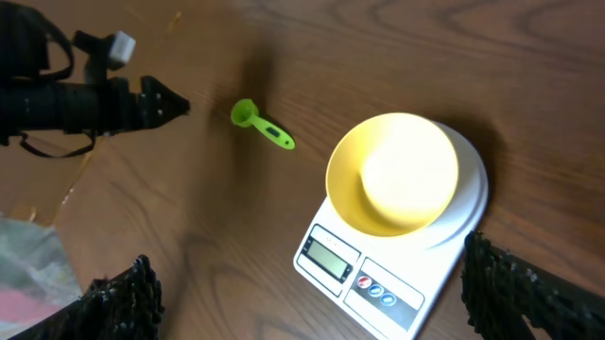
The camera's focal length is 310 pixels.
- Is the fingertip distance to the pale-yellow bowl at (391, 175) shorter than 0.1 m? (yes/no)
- No
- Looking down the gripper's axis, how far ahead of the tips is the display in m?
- Approx. 0.210 m
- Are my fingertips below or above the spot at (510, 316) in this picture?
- Above
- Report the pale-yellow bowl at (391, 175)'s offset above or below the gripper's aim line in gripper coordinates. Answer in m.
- 0.066 m down
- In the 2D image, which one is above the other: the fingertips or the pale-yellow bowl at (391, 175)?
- The pale-yellow bowl at (391, 175)
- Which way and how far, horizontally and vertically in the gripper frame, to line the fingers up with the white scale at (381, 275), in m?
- 0.081 m to the right, then 0.154 m down
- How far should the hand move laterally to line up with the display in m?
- 0.020 m to the right
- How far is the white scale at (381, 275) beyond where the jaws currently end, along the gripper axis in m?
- Approx. 0.164 m
